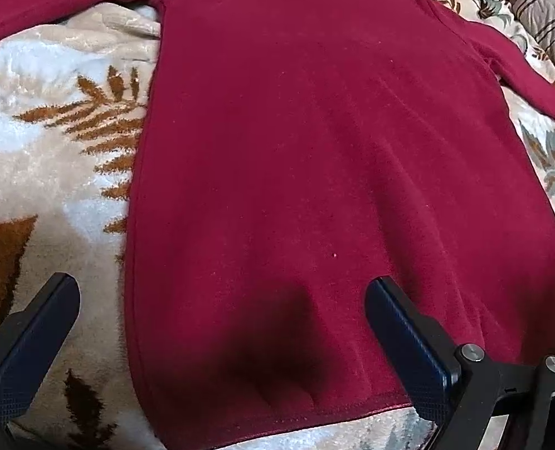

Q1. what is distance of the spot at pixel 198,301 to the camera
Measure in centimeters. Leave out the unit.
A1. 14.9

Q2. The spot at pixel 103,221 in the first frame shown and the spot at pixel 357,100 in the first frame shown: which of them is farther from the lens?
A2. spot at pixel 357,100 in the first frame shown

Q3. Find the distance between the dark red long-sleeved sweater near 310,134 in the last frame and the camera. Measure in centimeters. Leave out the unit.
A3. 20.7

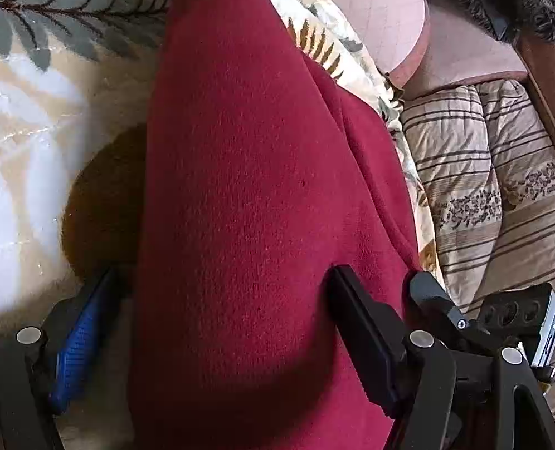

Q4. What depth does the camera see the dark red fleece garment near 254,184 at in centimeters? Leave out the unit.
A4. 9.7

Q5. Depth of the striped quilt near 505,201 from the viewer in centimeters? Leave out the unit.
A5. 53.8

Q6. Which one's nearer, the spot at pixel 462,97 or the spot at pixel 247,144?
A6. spot at pixel 247,144

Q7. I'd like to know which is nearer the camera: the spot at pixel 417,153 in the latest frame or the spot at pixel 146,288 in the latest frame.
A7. spot at pixel 146,288 in the latest frame

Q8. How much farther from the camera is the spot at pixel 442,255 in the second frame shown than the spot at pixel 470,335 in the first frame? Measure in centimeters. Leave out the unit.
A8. 36.7

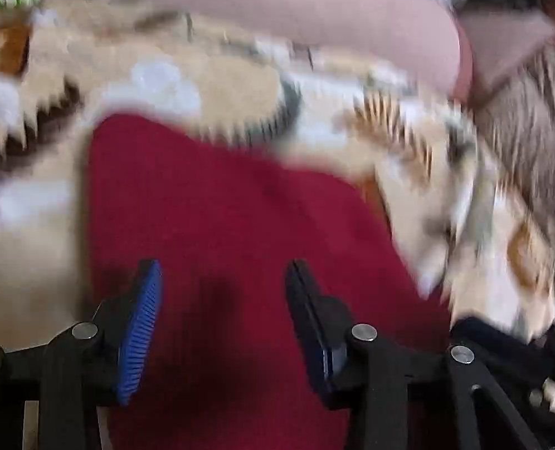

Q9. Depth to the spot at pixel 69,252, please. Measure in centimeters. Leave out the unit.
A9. 17.6

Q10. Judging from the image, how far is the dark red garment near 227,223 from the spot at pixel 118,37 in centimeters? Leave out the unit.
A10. 25.6

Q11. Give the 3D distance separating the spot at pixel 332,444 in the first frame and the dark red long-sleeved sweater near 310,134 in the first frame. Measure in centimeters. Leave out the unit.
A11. 17.7

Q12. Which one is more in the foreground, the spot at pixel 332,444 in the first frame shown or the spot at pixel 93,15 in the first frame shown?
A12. spot at pixel 332,444 in the first frame shown

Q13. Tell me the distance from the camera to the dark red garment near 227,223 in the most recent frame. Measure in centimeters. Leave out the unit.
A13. 17.8

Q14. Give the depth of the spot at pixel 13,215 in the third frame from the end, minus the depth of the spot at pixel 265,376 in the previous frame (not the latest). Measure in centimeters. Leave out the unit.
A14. 5.7

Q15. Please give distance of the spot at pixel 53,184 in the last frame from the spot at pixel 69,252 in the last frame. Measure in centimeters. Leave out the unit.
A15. 5.6

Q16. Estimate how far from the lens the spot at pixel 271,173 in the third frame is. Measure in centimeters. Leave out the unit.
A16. 21.8

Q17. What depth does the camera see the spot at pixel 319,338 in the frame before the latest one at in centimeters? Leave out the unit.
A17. 10.0

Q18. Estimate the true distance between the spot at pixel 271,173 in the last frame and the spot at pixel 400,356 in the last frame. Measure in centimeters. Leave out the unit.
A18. 16.0

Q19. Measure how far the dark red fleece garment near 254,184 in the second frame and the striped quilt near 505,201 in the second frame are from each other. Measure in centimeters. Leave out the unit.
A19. 61.8

